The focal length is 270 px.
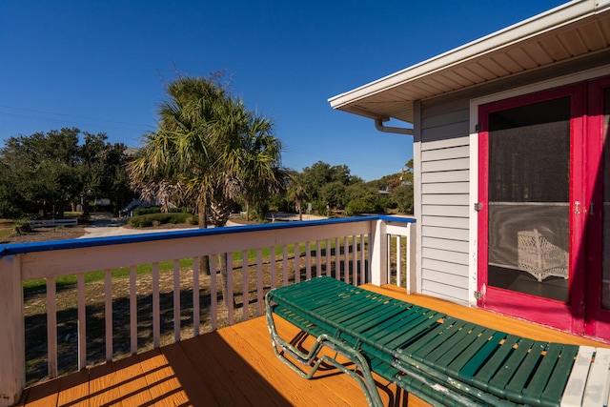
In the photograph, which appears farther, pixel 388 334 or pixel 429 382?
pixel 388 334

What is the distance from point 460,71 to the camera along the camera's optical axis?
88.9 inches

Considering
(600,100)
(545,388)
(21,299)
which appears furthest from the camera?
(600,100)

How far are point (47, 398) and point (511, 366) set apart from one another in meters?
2.33

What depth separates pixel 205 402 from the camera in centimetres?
150

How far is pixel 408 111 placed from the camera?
11.4 feet

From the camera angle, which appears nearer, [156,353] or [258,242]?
[156,353]

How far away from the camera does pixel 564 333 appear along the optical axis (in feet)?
6.89

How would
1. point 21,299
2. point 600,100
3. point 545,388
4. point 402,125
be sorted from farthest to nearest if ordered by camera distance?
point 402,125
point 600,100
point 21,299
point 545,388

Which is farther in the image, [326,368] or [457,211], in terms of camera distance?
[457,211]

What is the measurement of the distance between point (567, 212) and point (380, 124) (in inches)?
83.7

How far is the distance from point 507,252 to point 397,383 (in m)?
1.89

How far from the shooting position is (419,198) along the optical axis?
307 centimetres

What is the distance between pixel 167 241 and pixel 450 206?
2.65 meters

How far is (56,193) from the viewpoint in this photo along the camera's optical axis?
2198 cm

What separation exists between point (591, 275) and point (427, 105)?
200 cm

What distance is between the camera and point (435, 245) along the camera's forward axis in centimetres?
295

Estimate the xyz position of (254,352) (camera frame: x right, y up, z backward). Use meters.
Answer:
(-0.37, -1.09, -1.99)

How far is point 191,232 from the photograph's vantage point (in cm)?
204

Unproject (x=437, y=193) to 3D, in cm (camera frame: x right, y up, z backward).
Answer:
(142, 10, -291)

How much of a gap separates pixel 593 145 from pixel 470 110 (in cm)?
94

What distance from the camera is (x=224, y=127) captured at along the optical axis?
16.2 ft

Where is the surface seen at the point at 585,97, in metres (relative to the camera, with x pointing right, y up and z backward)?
(2.05, 0.77, -1.98)
